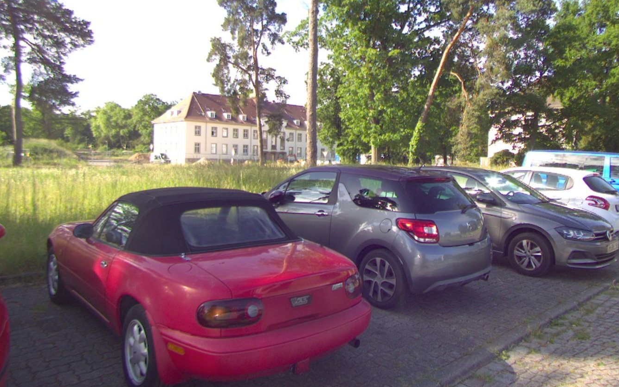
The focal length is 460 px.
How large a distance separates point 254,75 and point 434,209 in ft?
168

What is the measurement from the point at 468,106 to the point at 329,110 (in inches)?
1317

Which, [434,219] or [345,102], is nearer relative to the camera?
[434,219]

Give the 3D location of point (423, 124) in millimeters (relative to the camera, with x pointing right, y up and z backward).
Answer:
(10678, 6202, -42467)

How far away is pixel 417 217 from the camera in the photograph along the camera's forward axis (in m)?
4.66

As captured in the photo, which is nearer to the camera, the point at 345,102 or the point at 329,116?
the point at 345,102

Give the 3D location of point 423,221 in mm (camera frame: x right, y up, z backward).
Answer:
(1185, -274, -4766)

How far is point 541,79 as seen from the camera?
49128mm

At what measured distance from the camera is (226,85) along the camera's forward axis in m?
54.5

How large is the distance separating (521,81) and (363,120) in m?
18.8

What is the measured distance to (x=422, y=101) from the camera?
48517 mm

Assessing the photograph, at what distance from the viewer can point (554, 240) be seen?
6282 millimetres

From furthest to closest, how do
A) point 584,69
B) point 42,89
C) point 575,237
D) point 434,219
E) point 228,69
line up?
point 228,69 → point 584,69 → point 42,89 → point 575,237 → point 434,219

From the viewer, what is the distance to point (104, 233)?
3916mm

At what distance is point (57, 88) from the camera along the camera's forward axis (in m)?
40.9

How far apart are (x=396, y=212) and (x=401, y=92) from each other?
3889 centimetres

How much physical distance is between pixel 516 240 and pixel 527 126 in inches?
1841

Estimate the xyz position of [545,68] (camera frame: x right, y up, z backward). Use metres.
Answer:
(25.58, 12.95, -48.52)

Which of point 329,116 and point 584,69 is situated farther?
point 329,116

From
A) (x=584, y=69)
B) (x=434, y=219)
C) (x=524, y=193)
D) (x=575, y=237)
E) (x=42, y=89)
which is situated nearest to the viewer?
(x=434, y=219)

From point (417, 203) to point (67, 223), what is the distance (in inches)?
137

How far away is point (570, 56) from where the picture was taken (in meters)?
58.5

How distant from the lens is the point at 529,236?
651 cm
